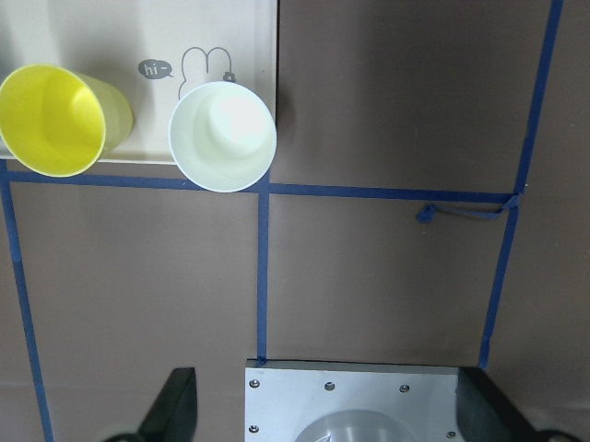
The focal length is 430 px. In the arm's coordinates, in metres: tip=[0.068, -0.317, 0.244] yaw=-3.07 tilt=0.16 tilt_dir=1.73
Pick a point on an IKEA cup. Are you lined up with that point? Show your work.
IKEA cup: pixel (64, 117)
Where the gripper would land: (307, 210)
Offset right in the image: about -0.200 m
Offset up in the image: about 0.093 m
Image right, in the arm's axes = (cos(yaw), sin(yaw)) = (cos(-3.07), sin(-3.07)) = (-0.997, -0.072)
Image up, in the arm's axes = (-sin(yaw), cos(yaw)) = (0.072, -0.997)
Move = offset right * image right + offset up * image up = -0.200 * (-0.997, -0.072) + 0.093 * (0.072, -0.997) = (0.206, -0.078) m
Target = tip + move = (0.068, -0.317) + (0.206, -0.078) = (0.274, -0.395) m
Length of the move = sqrt(0.206^2 + (-0.078)^2) = 0.220 m
Lined up (within 0.02 m)? 0.220 >= 0.02, so no
